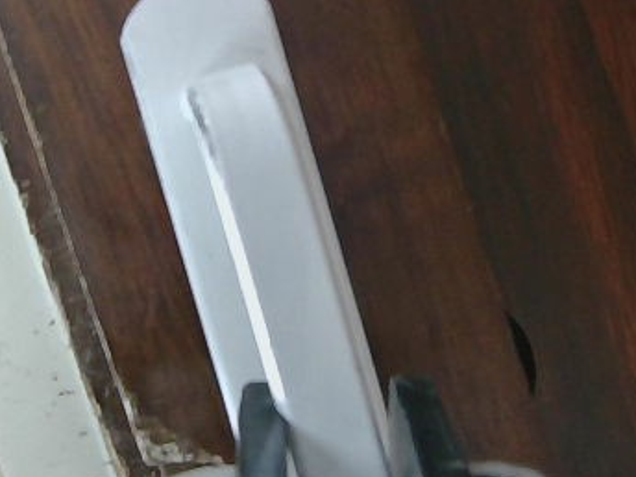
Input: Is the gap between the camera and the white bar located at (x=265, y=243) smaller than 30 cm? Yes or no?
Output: Yes.
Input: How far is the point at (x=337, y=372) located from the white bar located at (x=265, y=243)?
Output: 2.4 cm.
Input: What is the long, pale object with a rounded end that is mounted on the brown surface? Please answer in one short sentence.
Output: It appears to be a handle on a backing plate.
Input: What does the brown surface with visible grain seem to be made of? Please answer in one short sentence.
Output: It seems to be made of wood.
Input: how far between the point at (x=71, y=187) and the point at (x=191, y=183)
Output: 2.6 cm.
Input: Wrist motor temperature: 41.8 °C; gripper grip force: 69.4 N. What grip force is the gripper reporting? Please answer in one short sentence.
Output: The gripper is reporting a grip force of 69.4 N.
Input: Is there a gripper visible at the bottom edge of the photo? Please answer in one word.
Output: Yes.
